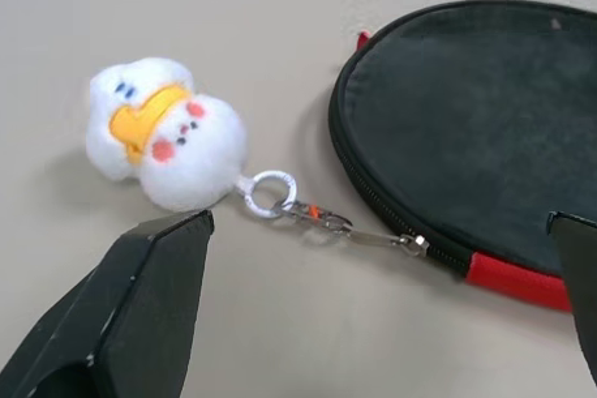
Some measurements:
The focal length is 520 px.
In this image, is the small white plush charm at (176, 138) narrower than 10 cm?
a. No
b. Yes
b

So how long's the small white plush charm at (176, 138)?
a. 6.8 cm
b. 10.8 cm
a

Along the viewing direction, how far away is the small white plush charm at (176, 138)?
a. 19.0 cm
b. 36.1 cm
a

